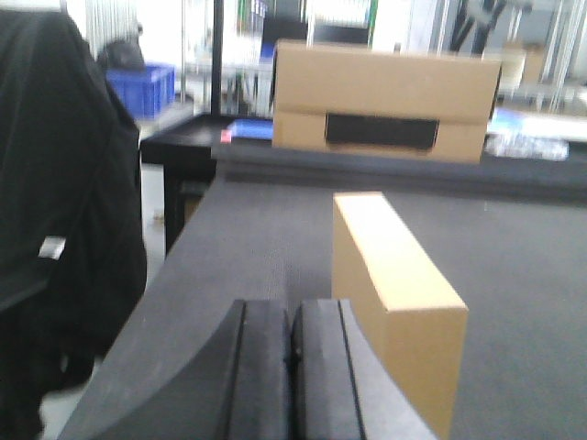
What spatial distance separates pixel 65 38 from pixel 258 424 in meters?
0.880

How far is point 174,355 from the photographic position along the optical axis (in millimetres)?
455

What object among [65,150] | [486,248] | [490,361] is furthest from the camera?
[65,150]

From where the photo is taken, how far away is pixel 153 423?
0.068 metres

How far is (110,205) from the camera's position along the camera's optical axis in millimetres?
869

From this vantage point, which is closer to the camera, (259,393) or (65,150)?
(259,393)

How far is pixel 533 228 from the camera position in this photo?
85.1cm

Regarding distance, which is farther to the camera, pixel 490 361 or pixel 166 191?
pixel 166 191

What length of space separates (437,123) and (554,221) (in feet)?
0.984

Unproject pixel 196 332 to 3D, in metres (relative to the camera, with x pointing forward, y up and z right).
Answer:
(0.491, -0.142, -0.092)

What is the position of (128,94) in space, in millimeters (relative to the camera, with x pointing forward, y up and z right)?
(1540, 360, -519)

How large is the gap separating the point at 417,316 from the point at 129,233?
722mm

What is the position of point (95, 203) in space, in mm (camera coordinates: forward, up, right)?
(853, -4, -349)

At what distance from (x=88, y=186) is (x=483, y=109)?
815mm

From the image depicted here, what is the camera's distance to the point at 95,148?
2.790 feet

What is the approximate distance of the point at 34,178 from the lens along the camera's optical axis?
2.664 ft

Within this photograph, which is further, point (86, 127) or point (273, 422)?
point (86, 127)

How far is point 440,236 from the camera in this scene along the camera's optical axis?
0.785 m

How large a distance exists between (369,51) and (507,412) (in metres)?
0.705

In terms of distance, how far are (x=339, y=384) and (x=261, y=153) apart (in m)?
0.906

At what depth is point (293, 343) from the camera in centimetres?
9.0

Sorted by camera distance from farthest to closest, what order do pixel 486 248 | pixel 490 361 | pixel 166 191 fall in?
pixel 166 191 → pixel 486 248 → pixel 490 361

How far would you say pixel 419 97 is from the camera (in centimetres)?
95.7
